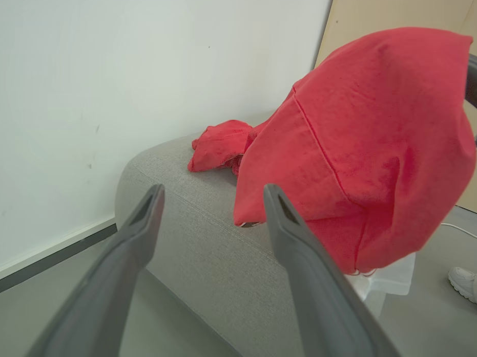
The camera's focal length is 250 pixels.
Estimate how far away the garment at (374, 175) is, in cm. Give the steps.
True size ≈ 16.3 cm
Edges: (310, 72), (419, 248)
Size in the image = √((419 - 310)² + (248 - 72)²) = 207 px
Depth = focal length × true size / size in the image = 250 × 16.3 / 207 = 19.7 cm
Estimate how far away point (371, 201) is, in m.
0.177
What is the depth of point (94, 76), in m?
0.542
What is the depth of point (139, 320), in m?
0.563
